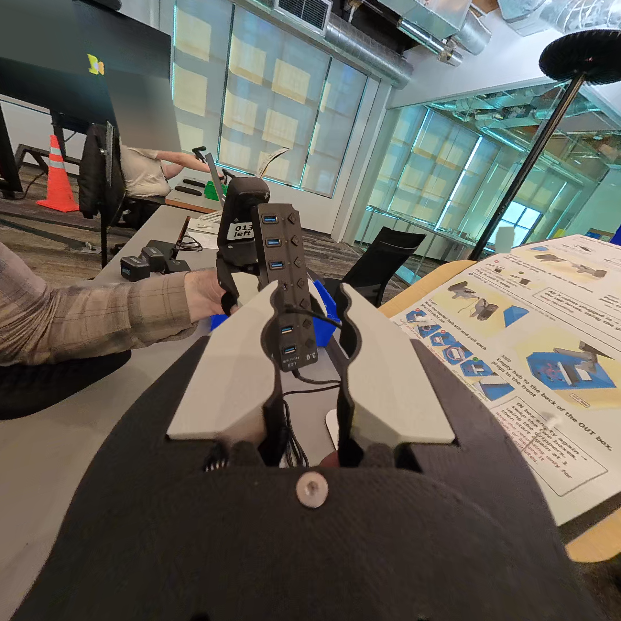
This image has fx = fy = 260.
Which lies at a shorter distance from the camera: the point at x=497, y=109 or the point at x=49, y=324?
The point at x=49, y=324

How far is the point at x=80, y=121 from me, looking through this camera? Roughly is fine. Don't use digits.
Two hundred seventy-six centimetres

What's the distance from my viewpoint to the point at x=329, y=8? Roughly is fine. Don't use digits.
Three hundred twenty-three centimetres

Which is farther from the spot the photo was taken from, the point at x=368, y=39 or the point at x=583, y=173?
The point at x=583, y=173

